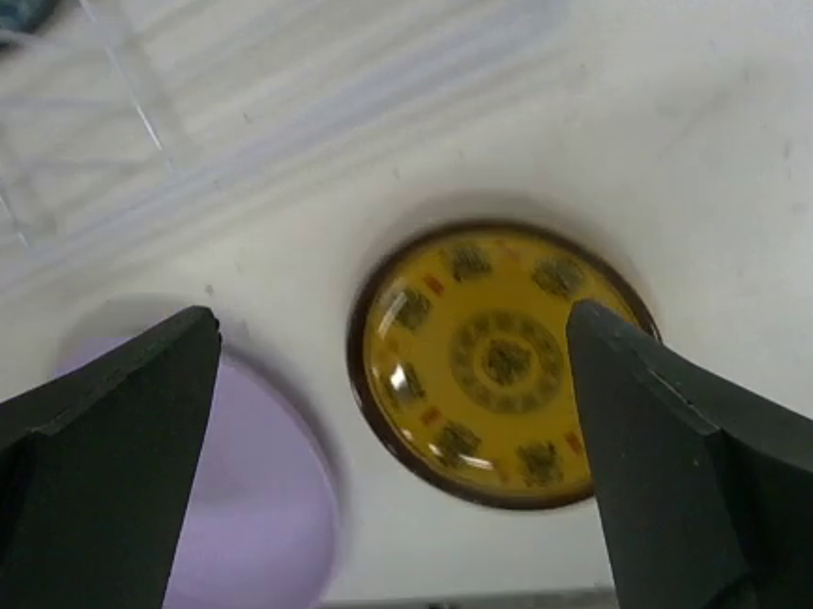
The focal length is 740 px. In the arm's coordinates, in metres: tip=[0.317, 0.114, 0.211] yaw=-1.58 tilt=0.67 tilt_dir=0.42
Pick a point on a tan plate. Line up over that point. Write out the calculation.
Tan plate: at (458, 347)
Going straight down, the gripper lands at: (540, 157)
Offset right in the image: about -0.036 m
Offset up in the image: about -0.093 m
Image right, in the arm's axes = (cos(yaw), sin(yaw)) = (cos(-1.58), sin(-1.58)) = (-0.009, -1.000)
Image up, in the arm's axes = (-sin(yaw), cos(yaw)) = (1.000, -0.009)
Move = offset right * image right + offset up * image up = -0.036 * (-0.009, -1.000) + (-0.093) * (1.000, -0.009) = (-0.093, 0.037) m
Target = tip + move = (0.317, 0.114) + (-0.093, 0.037) = (0.224, 0.151) m
Distance to move = sqrt((-0.093)^2 + 0.037^2) = 0.100 m
Lined up already (within 0.02 m)? 0.100 >= 0.02, so no
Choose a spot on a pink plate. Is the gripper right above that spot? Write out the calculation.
Pink plate: at (253, 564)
Going straight down, the gripper lands at: (540, 157)
Offset right in the image: about -0.161 m
Offset up in the image: about -0.250 m
Image right, in the arm's axes = (cos(yaw), sin(yaw)) = (cos(-1.58), sin(-1.58)) = (-0.009, -1.000)
Image up, in the arm's axes = (-sin(yaw), cos(yaw)) = (1.000, -0.009)
Move = offset right * image right + offset up * image up = -0.161 * (-0.009, -1.000) + (-0.250) * (1.000, -0.009) = (-0.249, 0.163) m
Target = tip + move = (0.317, 0.114) + (-0.249, 0.163) = (0.068, 0.277) m
Distance to move = sqrt((-0.249)^2 + 0.163^2) = 0.298 m
Lined up (within 0.02 m)? 0.298 >= 0.02, so no
